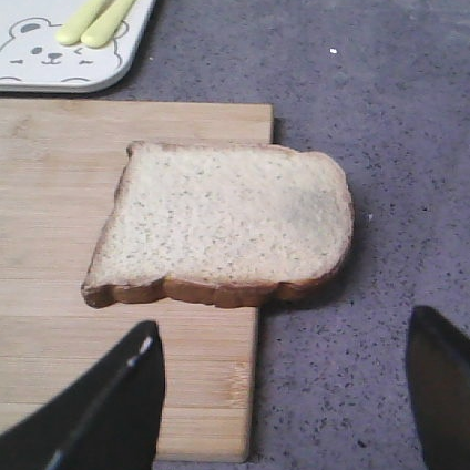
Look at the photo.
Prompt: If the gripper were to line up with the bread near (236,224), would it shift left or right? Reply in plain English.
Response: In this image, the bread near (236,224) sits on the gripper's left.

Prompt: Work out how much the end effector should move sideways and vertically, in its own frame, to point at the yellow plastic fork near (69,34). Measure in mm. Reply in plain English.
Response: Aligning the claw with the yellow plastic fork near (69,34) in gripper coordinates takes 183 millimeters to the left and 43 millimeters up.

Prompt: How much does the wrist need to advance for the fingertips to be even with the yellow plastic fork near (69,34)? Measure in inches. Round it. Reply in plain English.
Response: The yellow plastic fork near (69,34) lies ahead of the gripper tips, along the gripper axis, by 15 inches.

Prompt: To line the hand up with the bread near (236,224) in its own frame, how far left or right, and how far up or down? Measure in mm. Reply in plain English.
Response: To line the gripper up with the bread near (236,224) in its own frame, it should move 28 millimeters to the left and 45 millimeters down.

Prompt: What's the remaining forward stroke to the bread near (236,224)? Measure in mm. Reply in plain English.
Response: To be level with the bread near (236,224), the gripper must still advance 181 millimeters.

